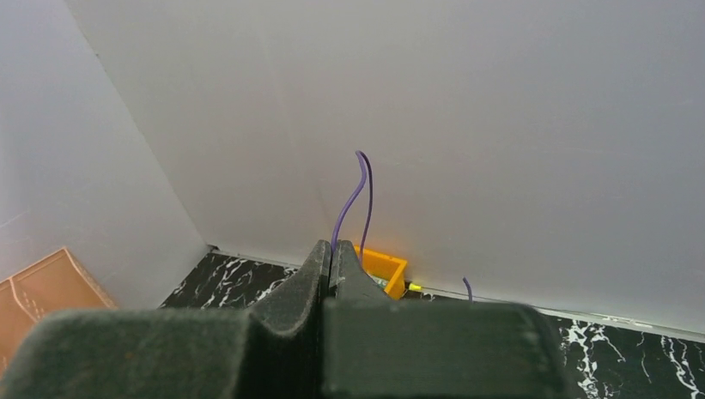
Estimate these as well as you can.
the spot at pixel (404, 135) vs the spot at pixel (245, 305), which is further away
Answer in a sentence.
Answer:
Ranking the spot at pixel (404, 135) and the spot at pixel (245, 305) by depth, the farther comes out as the spot at pixel (245, 305).
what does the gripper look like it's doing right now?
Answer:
It seems to be holding up a purple cable, maybe to move or sort it.
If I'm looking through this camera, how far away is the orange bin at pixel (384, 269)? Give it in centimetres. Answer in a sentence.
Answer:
Along the camera's viewing axis, the orange bin at pixel (384, 269) is 75.5 cm out.
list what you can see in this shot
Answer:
gripper jaws, purple cable, yellow-orange bin, peach-orange bin, another cable end, black marbled surface, pale walls
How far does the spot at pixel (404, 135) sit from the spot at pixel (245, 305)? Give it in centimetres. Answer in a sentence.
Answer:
The vector from the spot at pixel (245, 305) to the spot at pixel (404, 135) has a length of 50.9 cm.
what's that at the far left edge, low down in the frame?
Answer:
a peach-orange plastic bin or tray
